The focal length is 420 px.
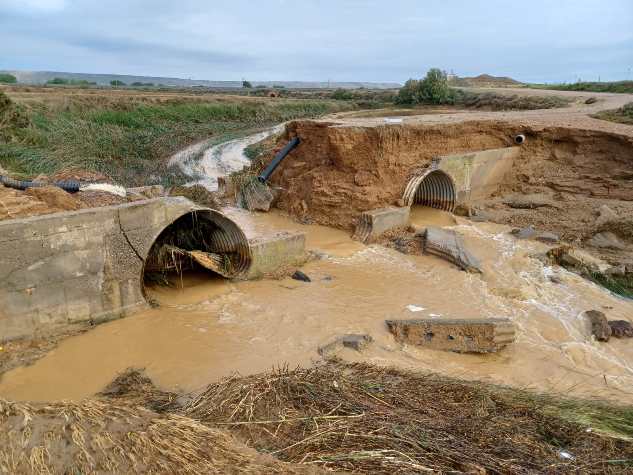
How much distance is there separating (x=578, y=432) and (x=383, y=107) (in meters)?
35.6

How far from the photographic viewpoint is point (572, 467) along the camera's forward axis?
3172 mm

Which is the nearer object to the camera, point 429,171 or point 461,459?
point 461,459

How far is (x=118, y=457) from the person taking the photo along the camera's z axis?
123 inches

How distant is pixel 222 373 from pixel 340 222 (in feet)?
20.8

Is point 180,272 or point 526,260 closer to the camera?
point 180,272

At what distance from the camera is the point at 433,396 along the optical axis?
417 cm

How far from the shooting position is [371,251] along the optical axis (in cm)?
951

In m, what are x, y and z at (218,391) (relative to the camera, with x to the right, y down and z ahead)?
(-0.95, 1.50, 4.08)

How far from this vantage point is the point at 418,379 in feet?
15.2

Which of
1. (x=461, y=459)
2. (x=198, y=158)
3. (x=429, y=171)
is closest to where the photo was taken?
(x=461, y=459)

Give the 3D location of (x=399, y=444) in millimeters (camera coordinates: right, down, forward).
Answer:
(638, 1583, 3207)

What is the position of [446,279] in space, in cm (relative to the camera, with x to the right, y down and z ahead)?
(255, 83, 820)

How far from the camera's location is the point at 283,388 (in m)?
3.98

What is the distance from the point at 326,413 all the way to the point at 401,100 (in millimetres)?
36811

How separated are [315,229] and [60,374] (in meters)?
6.88

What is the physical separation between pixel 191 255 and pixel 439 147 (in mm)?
7892

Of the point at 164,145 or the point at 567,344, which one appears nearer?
the point at 567,344

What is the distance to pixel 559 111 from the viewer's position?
18688mm

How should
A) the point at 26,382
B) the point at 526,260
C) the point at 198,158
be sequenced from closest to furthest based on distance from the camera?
1. the point at 26,382
2. the point at 526,260
3. the point at 198,158

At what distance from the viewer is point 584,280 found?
8.28 m

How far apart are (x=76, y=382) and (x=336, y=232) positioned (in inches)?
271

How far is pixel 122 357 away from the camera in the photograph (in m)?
5.44
